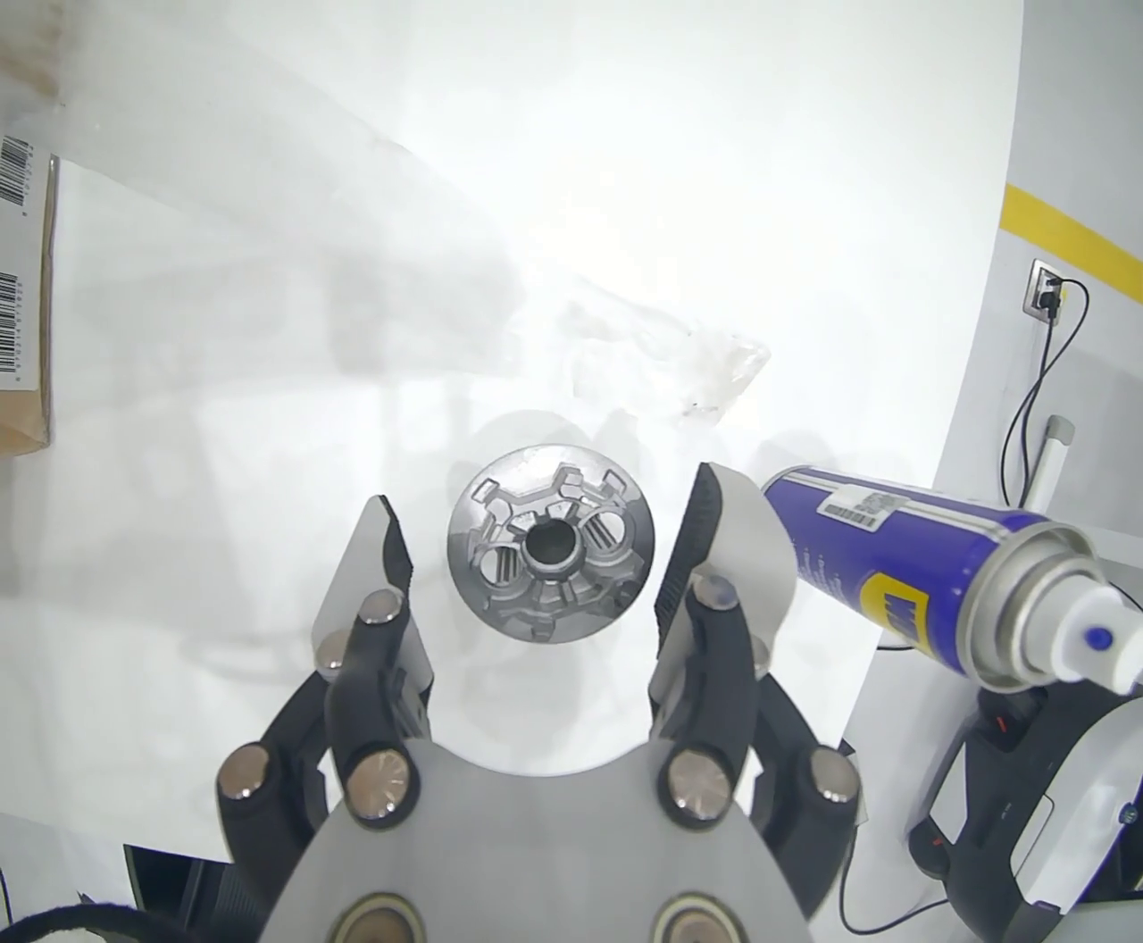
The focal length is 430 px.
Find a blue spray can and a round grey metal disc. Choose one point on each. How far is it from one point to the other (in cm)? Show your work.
Blue spray can: at (892, 562), depth ≈ 11.6 cm
Round grey metal disc: at (552, 558), depth ≈ 11.4 cm
Offset across the image ≈ 9.4 cm
Depth offset = 11.6 - 11.4 = 0.2 cm
Total distance = √(offset across the image² + depth offset²) = √(9.4² + 0.2²) = 9.4 cm
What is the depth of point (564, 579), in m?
0.12
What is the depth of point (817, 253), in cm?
16.3
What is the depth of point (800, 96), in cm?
15.0
